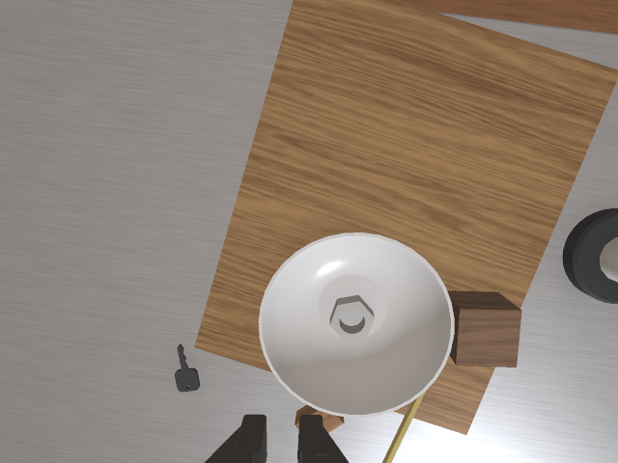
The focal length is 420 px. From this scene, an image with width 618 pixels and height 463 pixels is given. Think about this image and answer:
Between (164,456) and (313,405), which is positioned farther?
(164,456)

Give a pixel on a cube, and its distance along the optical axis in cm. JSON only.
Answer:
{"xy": [485, 329], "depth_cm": 37.4}

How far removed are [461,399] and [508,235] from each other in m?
0.179

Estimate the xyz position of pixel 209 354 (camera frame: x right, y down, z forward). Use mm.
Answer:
(-107, 132, 452)

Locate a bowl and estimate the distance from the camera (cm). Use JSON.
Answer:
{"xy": [393, 339], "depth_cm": 42.7}

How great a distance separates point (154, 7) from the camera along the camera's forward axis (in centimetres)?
39.9

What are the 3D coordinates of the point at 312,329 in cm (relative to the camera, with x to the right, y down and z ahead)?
(0.3, 10.1, 43.3)

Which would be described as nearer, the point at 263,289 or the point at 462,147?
the point at 462,147

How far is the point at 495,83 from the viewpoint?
39.2 cm

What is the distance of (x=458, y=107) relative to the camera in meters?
0.397

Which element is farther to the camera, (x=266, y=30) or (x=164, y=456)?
(x=164, y=456)

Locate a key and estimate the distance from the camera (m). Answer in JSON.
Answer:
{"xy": [185, 374], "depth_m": 0.453}

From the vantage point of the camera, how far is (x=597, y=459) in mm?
446

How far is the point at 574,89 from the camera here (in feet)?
1.275

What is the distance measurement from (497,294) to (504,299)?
15mm

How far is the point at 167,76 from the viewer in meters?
0.408

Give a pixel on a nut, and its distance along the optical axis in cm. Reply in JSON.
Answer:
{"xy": [355, 329], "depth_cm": 42.2}

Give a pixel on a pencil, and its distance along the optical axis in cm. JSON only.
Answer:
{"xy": [403, 429], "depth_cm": 44.3}

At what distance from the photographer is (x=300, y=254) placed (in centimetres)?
38.1

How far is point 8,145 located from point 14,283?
0.145m

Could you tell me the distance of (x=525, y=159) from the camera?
15.79 inches

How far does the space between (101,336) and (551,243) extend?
0.475 metres
